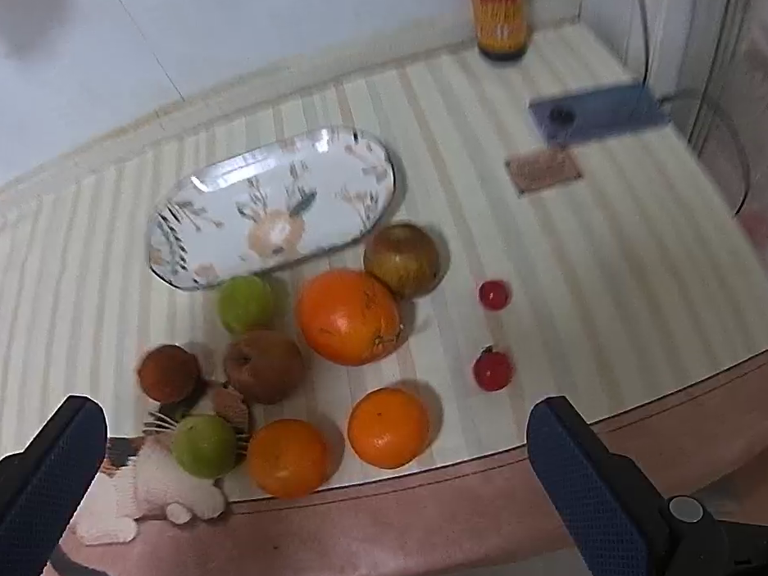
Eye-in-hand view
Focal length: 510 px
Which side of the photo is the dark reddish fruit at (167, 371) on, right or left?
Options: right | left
left
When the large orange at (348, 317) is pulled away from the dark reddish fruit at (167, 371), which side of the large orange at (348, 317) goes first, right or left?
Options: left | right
right
